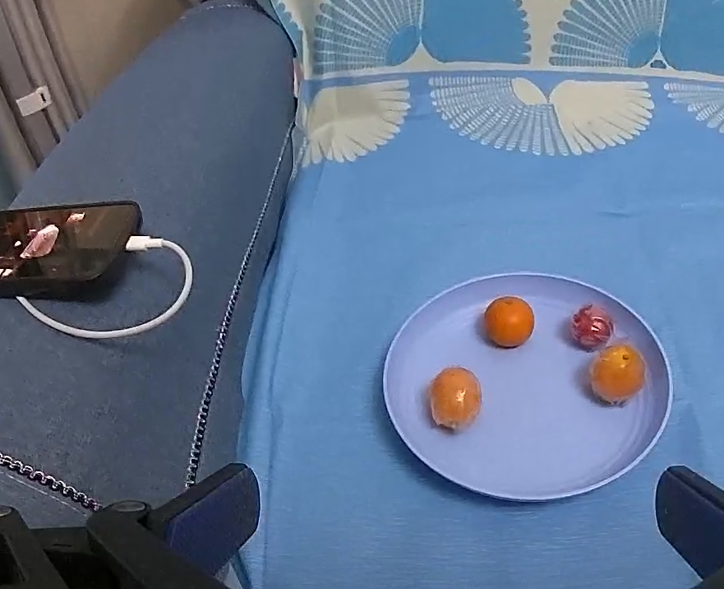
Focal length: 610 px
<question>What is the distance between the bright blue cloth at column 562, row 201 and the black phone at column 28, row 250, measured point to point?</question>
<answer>468 mm</answer>
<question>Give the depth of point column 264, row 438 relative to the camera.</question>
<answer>412 mm</answer>
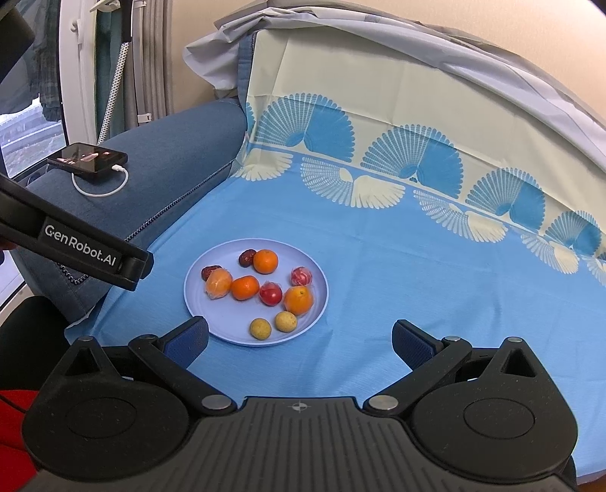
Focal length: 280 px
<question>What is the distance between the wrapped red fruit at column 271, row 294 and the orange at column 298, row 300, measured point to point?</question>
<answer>38 mm</answer>
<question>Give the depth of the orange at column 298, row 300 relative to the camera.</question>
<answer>361 mm</answer>
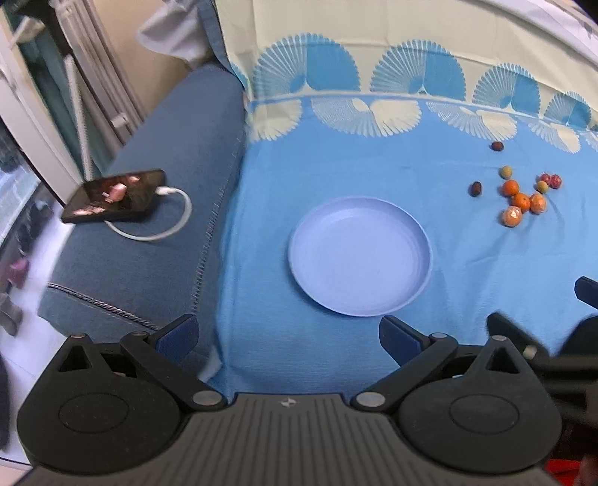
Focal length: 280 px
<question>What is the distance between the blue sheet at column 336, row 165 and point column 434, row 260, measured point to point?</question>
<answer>264 mm</answer>
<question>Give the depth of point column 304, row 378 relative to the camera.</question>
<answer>309 mm</answer>
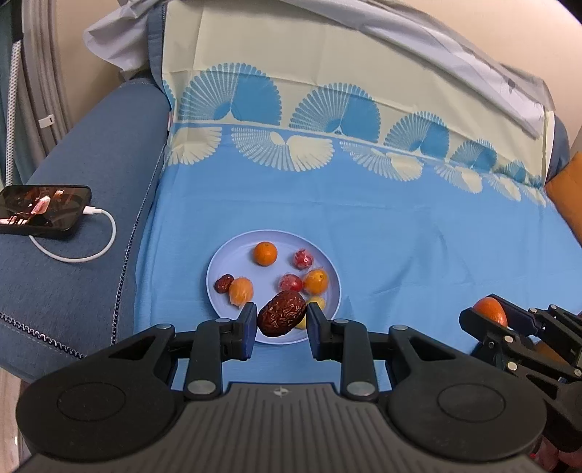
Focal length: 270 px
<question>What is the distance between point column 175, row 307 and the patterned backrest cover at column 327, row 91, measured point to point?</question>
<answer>630 mm</answer>
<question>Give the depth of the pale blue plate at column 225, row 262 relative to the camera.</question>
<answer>413 mm</answer>
